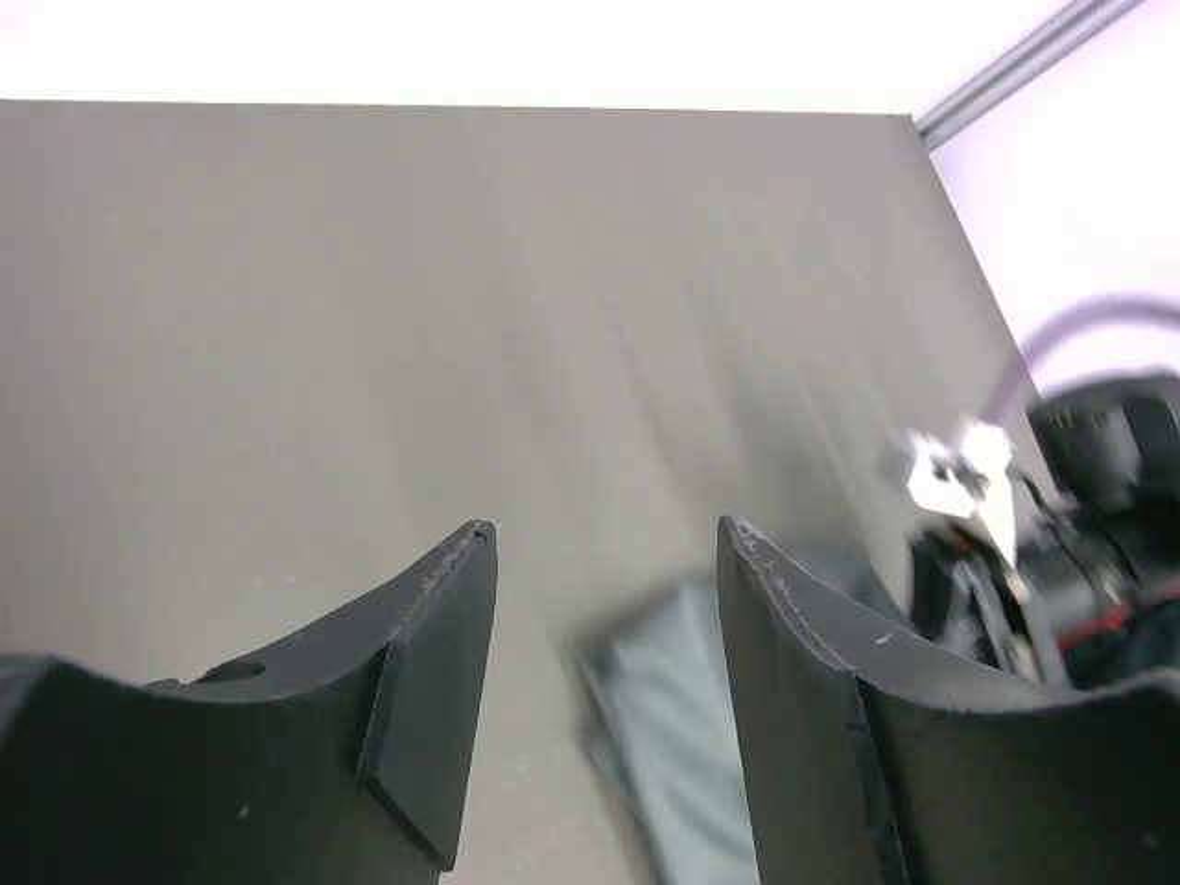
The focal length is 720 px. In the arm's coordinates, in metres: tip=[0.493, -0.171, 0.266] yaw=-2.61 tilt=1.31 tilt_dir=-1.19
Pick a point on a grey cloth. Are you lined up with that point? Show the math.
Grey cloth: pixel (666, 736)
Spot straight below the gripper: (367, 654)
Error right in the picture ~ 0.174 m
Error up in the picture ~ -0.035 m
Picture right, in the arm's axes = (cos(yaw), sin(yaw)) = (cos(-2.61), sin(-2.61)) = (-0.862, -0.507)
Picture up, in the arm's axes = (-sin(yaw), cos(yaw)) = (0.507, -0.862)
Move = error right * picture right + error up * picture up = 0.174 * (-0.862, -0.507) + (-0.035) * (0.507, -0.862) = (-0.168, -0.058) m
New position = tip + move = (0.493, -0.171) + (-0.168, -0.058) = (0.325, -0.229) m
Length of the move = sqrt((-0.168)**2 + (-0.058)**2) = 0.178 m
Lined up (within 0.02 m)? 0.178 >= 0.02, so no
